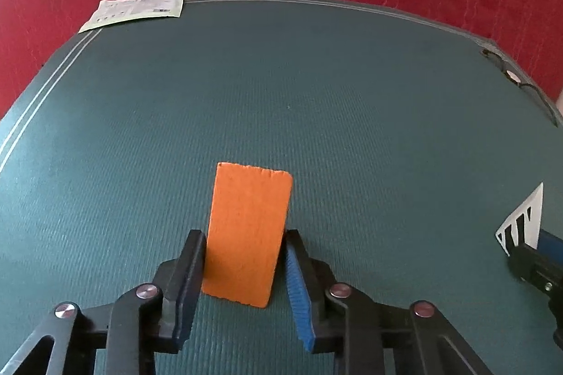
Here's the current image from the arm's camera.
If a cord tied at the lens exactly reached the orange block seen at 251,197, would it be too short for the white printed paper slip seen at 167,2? Yes
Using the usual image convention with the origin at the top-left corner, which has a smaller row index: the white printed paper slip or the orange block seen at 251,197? The white printed paper slip
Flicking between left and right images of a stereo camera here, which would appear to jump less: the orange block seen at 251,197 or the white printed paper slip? The white printed paper slip
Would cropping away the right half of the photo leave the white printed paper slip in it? Yes
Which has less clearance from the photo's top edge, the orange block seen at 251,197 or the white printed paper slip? The white printed paper slip
